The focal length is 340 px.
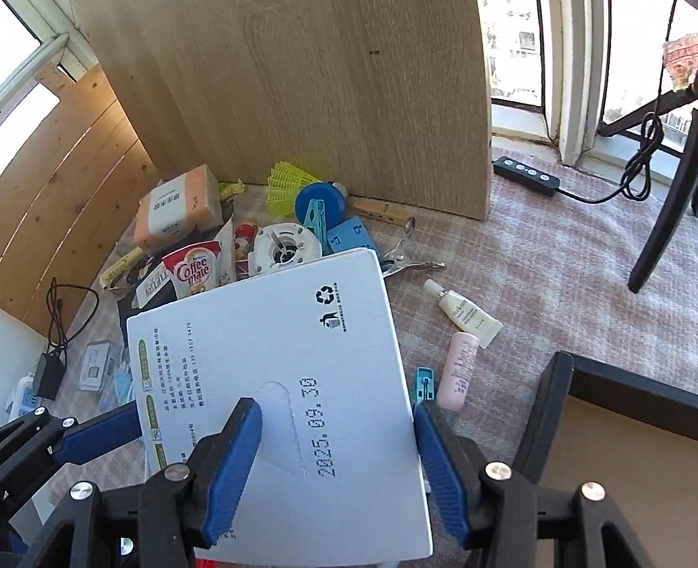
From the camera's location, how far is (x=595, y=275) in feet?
0.741

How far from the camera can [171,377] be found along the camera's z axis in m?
0.120

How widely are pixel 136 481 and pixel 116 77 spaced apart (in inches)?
21.71

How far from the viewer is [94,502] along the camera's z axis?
1.98 inches

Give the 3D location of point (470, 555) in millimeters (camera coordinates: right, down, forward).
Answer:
(81, 171, 159)

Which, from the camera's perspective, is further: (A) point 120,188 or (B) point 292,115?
(A) point 120,188

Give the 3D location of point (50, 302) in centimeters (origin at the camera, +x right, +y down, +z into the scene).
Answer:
(-47.3, 1.7, 39.2)

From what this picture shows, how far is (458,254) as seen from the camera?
276mm

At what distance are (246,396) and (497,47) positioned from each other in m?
0.377

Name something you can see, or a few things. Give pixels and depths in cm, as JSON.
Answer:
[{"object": "white pack", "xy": [274, 391], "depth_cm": 11.2}, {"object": "checked cloth", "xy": [587, 279], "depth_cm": 22.7}]

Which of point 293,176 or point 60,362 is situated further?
point 60,362

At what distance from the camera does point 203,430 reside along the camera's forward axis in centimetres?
11.3

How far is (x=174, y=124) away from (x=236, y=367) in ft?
1.393

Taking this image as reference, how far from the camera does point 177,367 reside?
12.0cm

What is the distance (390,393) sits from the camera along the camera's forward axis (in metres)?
0.106

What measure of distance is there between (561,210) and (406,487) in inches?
10.77

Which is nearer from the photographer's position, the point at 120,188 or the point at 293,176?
the point at 293,176

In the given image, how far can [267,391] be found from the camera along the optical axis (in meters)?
0.113
